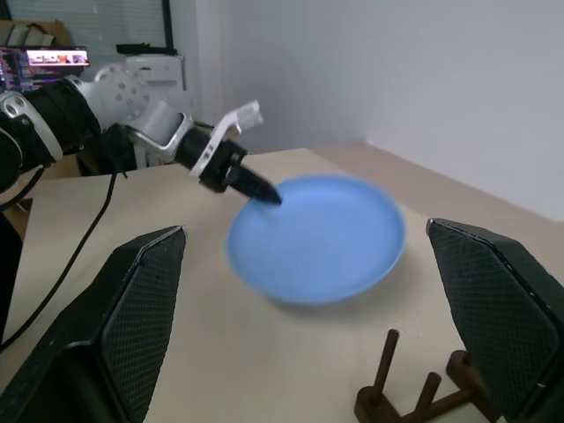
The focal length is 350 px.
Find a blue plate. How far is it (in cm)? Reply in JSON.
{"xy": [349, 225], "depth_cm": 41.9}
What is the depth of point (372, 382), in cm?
30.0
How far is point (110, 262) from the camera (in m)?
0.072
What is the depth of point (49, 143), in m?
0.307
